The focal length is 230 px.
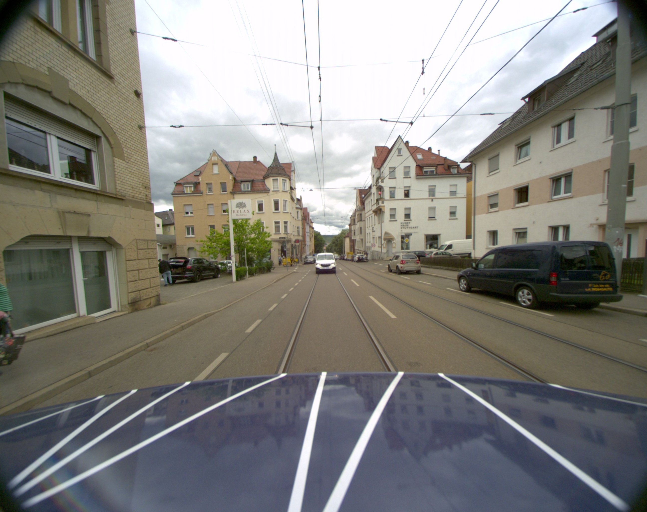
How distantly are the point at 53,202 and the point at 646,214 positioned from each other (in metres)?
19.4

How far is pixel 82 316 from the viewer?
18.1 ft

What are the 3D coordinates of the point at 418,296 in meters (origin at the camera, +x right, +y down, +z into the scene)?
(3.76, 1.51, 9.07)

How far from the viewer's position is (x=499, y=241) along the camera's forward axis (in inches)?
681

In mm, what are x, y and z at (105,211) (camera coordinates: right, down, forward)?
(-5670, -1223, 5869)

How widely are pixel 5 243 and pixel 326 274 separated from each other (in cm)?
1687

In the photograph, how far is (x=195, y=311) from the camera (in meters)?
7.47

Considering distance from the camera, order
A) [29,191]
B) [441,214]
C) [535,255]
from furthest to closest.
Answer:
1. [441,214]
2. [535,255]
3. [29,191]

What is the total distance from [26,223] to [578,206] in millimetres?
20419

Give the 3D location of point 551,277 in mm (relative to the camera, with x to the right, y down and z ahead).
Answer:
(5330, 454, 5335)

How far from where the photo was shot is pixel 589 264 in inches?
206

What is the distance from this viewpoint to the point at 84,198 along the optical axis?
17.6ft

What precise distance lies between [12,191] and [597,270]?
12542mm

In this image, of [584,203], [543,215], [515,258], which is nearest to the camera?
[515,258]

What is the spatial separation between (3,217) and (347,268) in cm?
2424

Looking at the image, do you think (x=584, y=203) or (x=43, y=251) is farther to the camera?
(x=584, y=203)

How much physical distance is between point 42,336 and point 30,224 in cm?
230

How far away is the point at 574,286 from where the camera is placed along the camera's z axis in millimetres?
5206

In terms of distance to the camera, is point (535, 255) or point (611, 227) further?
point (611, 227)

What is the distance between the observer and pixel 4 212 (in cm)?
402

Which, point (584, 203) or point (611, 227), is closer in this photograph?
point (611, 227)

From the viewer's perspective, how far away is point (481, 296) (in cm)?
858

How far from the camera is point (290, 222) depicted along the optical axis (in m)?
35.6
